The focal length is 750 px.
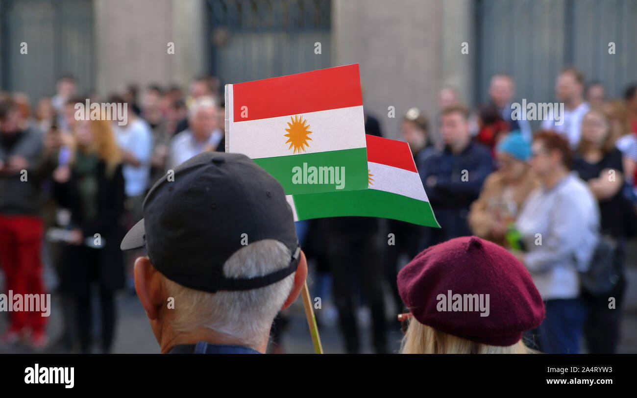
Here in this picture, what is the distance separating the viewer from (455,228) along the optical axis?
556cm

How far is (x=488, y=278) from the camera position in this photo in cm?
173

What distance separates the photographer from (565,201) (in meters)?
4.30

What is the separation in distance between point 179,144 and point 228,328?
539 cm

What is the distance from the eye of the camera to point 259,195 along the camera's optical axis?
57.1 inches

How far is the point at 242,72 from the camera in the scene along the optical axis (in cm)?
1184

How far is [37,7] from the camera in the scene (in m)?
12.3

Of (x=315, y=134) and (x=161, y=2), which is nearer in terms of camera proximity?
(x=315, y=134)

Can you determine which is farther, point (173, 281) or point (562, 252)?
point (562, 252)

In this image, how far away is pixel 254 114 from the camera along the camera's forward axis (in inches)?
85.1

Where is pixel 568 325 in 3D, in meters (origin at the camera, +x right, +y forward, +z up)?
(1.42, 4.24, -0.72)

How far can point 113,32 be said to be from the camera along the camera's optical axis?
1149 centimetres

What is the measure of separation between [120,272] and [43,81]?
810 centimetres

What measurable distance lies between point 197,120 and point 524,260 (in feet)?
10.3

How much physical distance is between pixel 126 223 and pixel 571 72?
4.65 m

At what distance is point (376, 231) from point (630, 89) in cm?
448

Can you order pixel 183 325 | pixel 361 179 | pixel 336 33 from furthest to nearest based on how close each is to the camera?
pixel 336 33 → pixel 361 179 → pixel 183 325

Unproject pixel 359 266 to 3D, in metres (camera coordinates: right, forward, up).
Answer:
(0.30, 5.57, -0.50)

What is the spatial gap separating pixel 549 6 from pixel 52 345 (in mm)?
8322

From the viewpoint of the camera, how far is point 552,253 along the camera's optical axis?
4.30 m

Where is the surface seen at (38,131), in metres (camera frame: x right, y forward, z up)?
(-2.46, 6.59, 0.59)

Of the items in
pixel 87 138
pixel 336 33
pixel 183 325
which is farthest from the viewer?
pixel 336 33

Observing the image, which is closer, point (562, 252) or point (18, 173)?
point (562, 252)
